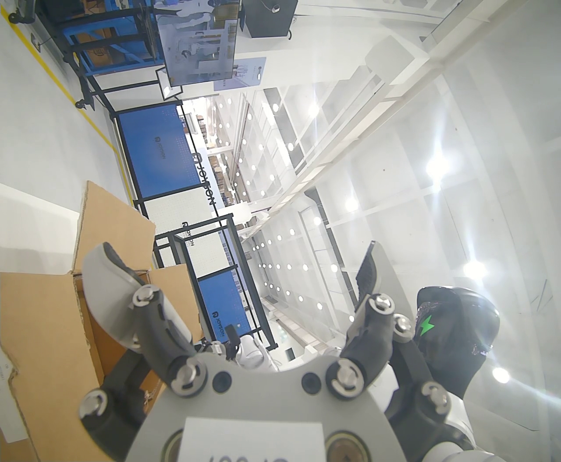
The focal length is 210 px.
### Find the distance between the surface at (270,264) and the camera.
1) 48.2 feet 2) 23.9 feet
2) 23.9 feet

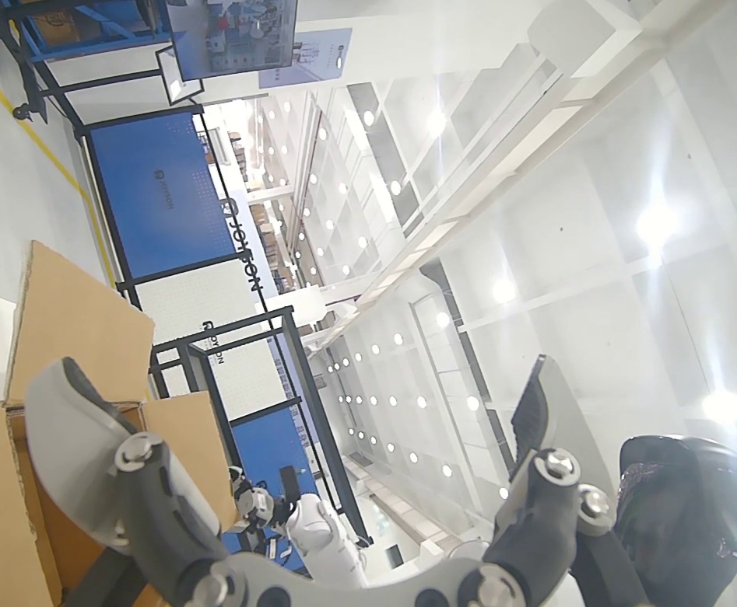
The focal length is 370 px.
### Find the distance between the surface at (690,291) and the camera.
1) 13.7 feet 2) 4.4 feet 3) 2.5 feet 4) 7.7 feet
1) 13.7 feet

